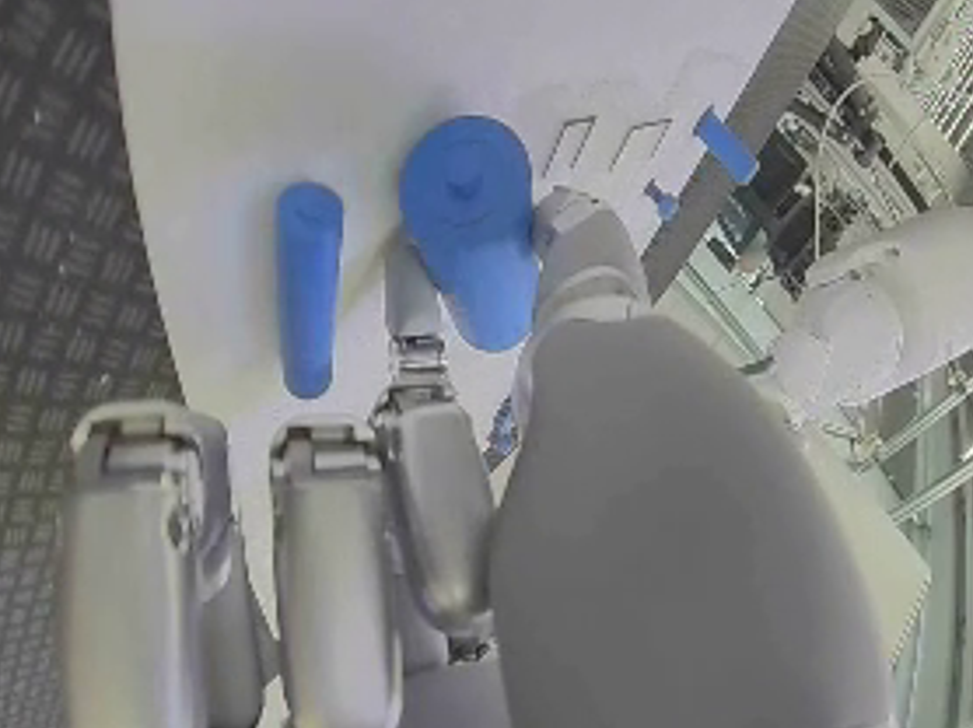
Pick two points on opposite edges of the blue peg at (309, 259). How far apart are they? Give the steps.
Actual size ≈ 4.7 cm
Edge pixels: (309, 183), (309, 397)
Size in pixels = 397 - 183 = 214 px
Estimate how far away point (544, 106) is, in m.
0.142
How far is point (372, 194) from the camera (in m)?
0.114
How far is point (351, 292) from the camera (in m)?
0.132
